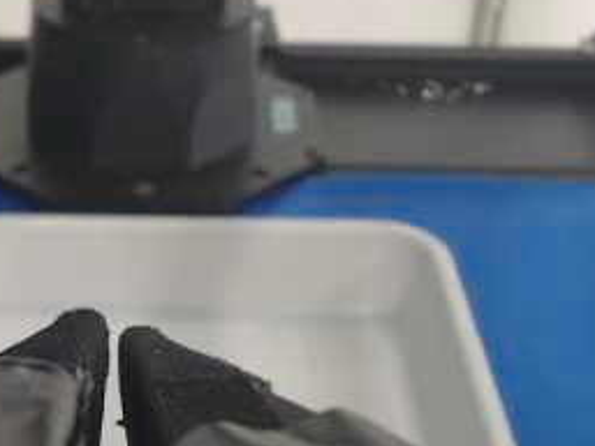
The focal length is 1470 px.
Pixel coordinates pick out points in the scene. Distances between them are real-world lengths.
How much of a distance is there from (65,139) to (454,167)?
22.3 centimetres

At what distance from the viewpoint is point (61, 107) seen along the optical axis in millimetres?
747

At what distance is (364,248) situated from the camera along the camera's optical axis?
0.675 metres

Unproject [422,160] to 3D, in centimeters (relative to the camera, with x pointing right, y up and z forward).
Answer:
(7.0, 3.5, 84.5)

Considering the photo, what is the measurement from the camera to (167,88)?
736 mm

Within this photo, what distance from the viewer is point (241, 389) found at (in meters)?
0.105

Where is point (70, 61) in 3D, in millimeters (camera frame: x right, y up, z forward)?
(-113, 81, 732)

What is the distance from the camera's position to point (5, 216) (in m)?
0.670

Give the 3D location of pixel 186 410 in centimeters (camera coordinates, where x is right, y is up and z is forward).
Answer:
(-0.7, -1.3, 9.9)

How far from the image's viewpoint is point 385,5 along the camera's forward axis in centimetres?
134.8

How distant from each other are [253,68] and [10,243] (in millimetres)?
178

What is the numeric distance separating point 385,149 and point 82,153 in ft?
0.628

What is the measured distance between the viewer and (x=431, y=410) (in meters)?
0.609

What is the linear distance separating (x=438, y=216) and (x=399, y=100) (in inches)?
6.47

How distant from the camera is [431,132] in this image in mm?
884

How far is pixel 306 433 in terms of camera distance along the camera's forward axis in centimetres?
9.2
